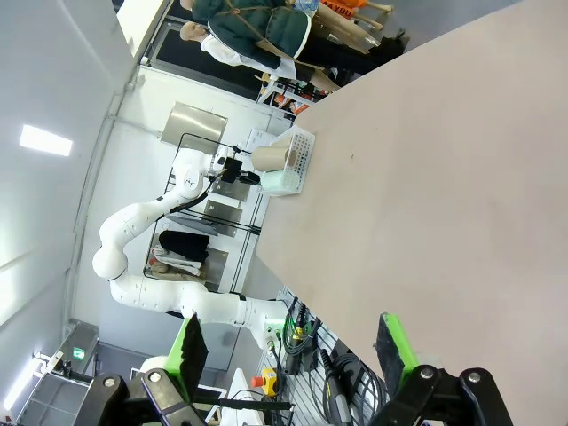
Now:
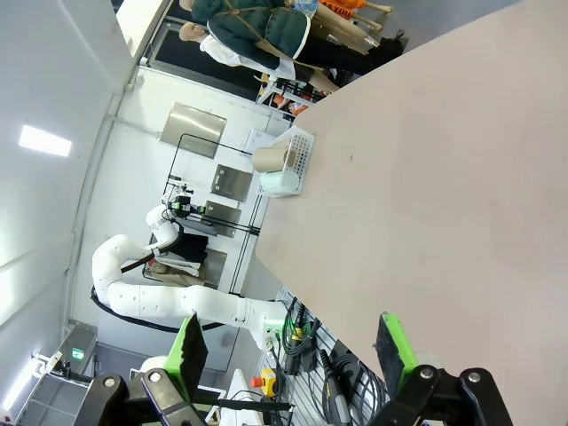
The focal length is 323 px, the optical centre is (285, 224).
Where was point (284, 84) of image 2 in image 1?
[285, 84]
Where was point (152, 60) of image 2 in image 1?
[153, 60]
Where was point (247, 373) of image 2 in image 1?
[247, 372]
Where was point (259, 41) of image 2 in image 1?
[260, 40]
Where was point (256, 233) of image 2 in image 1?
[257, 233]
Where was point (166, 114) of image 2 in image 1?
[167, 114]
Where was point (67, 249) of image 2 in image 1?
[68, 249]
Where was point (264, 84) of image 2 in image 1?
[265, 84]
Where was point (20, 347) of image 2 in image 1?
[21, 346]
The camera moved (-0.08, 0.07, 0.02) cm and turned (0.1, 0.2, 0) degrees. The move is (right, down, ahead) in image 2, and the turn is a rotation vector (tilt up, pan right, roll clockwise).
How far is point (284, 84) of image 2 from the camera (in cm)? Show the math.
Same point in image 1: (285, 84)
Lens distortion: too large to triangulate
Depth ≈ 310.1 cm
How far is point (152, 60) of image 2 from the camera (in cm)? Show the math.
Same point in image 1: (153, 60)
Lens distortion: too large to triangulate
Depth ≈ 382.2 cm
